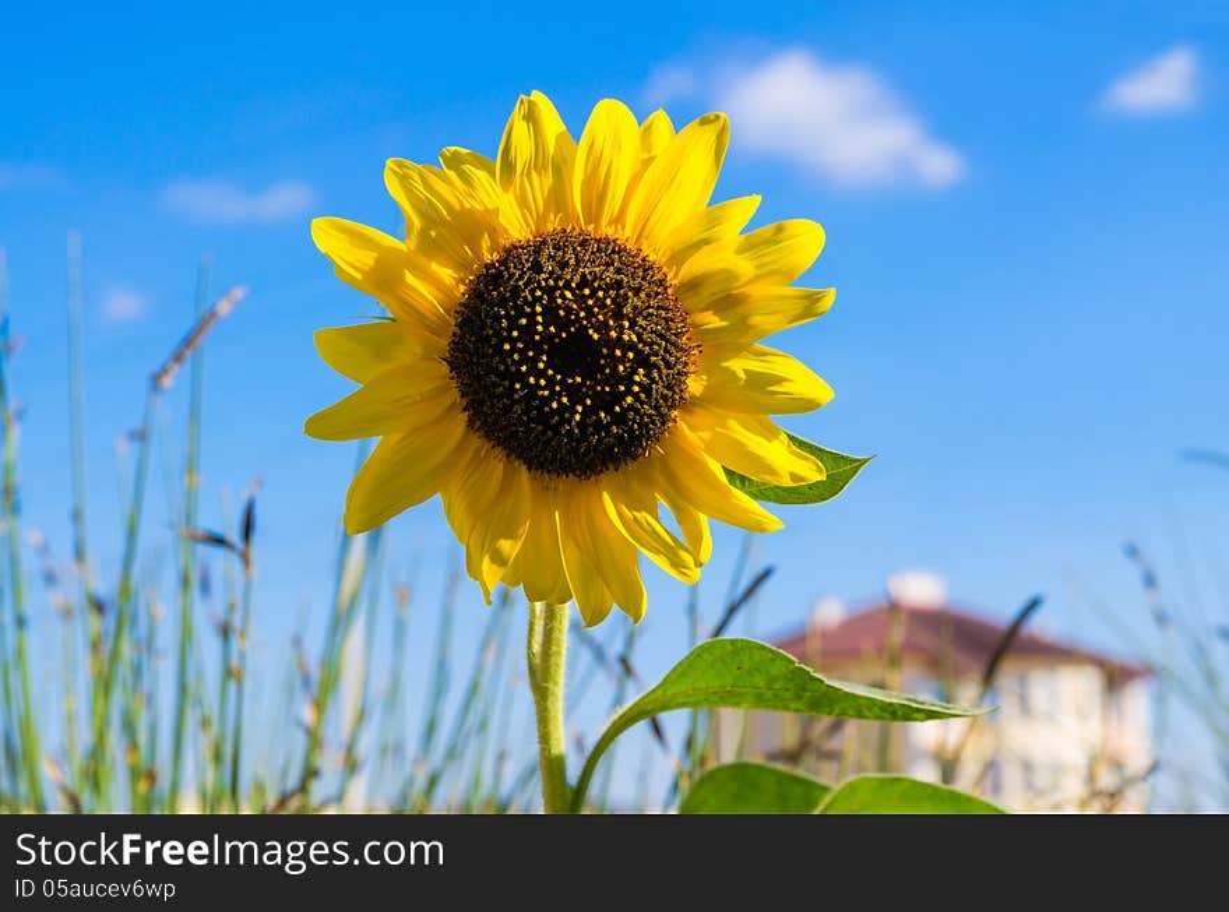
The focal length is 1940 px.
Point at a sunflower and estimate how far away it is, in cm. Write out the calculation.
Position in the image: (574, 352)
Opposite edges: (474, 578), (671, 126)
Apparent span = sqrt((671 - 474)^2 + (578 - 126)^2) = 493 px
Physical span ≈ 17.5 cm
Distance = focal length * physical span / apparent span = 1940 * 17.5 / 493 = 68.9 cm
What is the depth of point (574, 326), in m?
0.69
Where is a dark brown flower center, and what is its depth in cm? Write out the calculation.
Position in the image: (571, 354)
Opposite edges: (513, 245), (630, 460)
Apparent span = sqrt((630 - 513)^2 + (460 - 245)^2) = 245 px
Physical span ≈ 8.7 cm
Distance = focal length * physical span / apparent span = 1940 * 8.7 / 245 = 68.9 cm
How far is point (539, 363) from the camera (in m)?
0.68
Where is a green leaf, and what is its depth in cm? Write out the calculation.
Position in the image: (757, 692)
Opposite edges: (612, 719), (978, 711)
Apparent span = sqrt((978 - 612)^2 + (719 - 711)^2) = 366 px
Physical span ≈ 12.3 cm
Distance = focal length * physical span / apparent span = 1940 * 12.3 / 366 = 65.2 cm
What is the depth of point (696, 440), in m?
0.69
